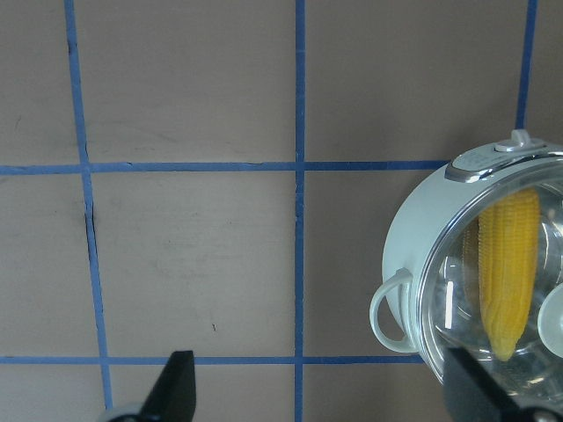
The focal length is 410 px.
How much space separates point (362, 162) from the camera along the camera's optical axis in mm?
453

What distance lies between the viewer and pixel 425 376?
505 mm

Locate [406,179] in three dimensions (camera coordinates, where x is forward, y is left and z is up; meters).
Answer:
(0.457, -0.136, 0.034)

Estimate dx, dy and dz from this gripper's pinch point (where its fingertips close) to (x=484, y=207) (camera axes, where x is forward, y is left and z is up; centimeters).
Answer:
(17.0, -15.0, 6.0)

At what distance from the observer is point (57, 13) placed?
42.4cm

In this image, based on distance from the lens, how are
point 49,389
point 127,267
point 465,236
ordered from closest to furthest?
point 465,236, point 127,267, point 49,389

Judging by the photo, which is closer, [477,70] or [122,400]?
[477,70]

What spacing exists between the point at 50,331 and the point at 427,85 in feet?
1.728

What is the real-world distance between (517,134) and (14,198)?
52.9cm

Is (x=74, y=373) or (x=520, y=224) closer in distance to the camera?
(x=520, y=224)

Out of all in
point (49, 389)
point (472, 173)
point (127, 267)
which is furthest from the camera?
point (49, 389)

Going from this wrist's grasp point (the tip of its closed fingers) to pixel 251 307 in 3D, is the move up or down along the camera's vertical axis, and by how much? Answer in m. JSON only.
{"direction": "down", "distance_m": 0.058}

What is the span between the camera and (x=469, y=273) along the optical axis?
1.402 feet

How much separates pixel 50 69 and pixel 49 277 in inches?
9.38

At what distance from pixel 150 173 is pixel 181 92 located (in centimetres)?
9.6

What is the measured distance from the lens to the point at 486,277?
40.5 cm

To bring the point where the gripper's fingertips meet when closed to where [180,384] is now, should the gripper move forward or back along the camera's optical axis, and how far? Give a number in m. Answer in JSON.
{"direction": "back", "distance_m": 0.033}

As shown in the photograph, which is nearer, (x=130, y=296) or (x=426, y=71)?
(x=426, y=71)

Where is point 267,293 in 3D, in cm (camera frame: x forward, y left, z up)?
(48.5, 2.1, -9.9)

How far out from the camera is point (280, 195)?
18.19 inches

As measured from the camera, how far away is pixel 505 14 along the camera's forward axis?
42.2 centimetres

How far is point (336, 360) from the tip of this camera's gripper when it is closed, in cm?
36.8

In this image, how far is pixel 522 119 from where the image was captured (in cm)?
44.3

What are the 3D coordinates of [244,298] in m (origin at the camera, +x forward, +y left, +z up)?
(0.487, 0.049, -0.106)

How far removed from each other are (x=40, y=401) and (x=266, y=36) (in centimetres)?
52.6

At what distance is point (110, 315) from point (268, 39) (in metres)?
0.369

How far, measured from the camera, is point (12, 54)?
1.419 feet
